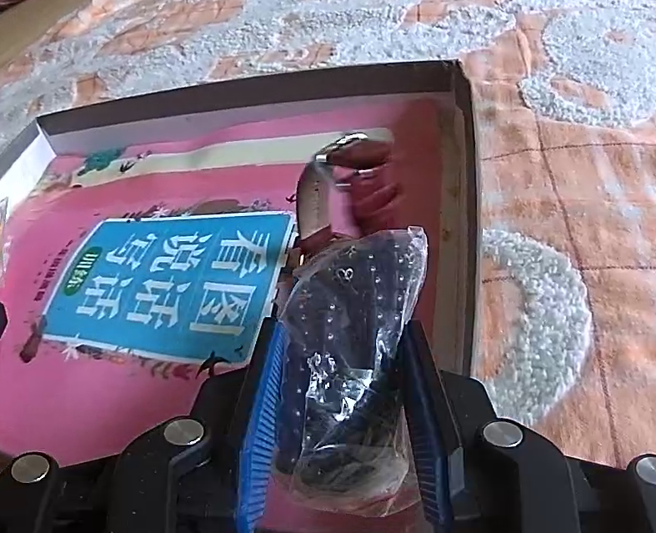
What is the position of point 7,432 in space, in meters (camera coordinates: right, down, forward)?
(-0.142, 0.078, 0.188)

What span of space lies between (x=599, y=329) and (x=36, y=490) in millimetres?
170

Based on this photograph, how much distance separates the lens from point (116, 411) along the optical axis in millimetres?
188

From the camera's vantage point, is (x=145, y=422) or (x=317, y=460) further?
(x=145, y=422)

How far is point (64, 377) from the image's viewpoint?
20.3 cm

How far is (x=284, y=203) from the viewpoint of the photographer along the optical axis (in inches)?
9.80

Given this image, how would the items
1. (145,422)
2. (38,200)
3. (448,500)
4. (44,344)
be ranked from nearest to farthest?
(448,500), (145,422), (44,344), (38,200)

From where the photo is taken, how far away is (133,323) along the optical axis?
8.47 inches

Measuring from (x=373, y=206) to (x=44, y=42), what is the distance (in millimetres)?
699

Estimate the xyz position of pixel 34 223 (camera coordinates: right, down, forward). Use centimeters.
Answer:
(-18.8, -2.3, 29.0)

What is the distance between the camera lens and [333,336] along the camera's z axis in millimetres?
123

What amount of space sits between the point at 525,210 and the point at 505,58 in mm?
154

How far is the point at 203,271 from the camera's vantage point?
227 mm

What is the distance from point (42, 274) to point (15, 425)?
94 millimetres

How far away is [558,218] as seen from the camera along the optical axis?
0.658 ft

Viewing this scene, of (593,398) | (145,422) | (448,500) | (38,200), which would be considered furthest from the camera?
(38,200)

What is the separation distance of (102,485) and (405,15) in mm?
417

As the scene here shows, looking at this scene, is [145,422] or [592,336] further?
[145,422]

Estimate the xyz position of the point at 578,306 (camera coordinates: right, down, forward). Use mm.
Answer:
(90, 16, 170)

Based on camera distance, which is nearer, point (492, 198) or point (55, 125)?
point (492, 198)

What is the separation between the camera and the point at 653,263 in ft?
0.556

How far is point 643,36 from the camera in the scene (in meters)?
0.297
